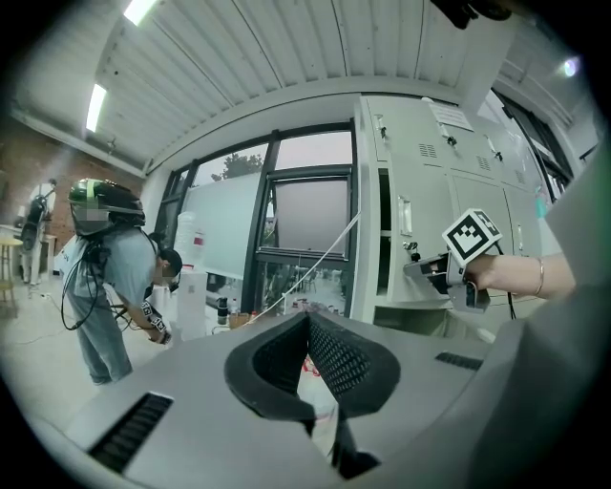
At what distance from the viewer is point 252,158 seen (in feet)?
5.74

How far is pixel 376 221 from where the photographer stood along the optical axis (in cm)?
42.6

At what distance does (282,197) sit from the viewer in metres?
1.52

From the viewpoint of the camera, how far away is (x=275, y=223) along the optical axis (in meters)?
1.49

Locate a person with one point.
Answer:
(106, 276)

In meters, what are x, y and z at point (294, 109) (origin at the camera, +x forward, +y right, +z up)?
(1.346, -0.132, 1.539)

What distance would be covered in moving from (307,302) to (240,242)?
0.99m

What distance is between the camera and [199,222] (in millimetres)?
1119

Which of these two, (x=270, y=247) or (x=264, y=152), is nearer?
(x=270, y=247)

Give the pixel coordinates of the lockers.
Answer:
(450, 181)

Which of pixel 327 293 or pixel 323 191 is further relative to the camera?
pixel 323 191

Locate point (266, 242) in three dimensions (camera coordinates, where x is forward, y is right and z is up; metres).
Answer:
(1.482, -0.406, -0.009)

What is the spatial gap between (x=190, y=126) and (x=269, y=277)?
2.81 meters

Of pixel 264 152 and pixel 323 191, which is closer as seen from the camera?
pixel 323 191

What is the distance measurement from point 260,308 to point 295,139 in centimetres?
201.8

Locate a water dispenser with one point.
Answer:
(191,298)

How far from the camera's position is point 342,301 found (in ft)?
3.92

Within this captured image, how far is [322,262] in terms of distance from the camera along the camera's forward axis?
1226mm

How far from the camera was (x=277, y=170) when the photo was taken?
4.866 feet

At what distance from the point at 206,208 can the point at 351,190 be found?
1960mm
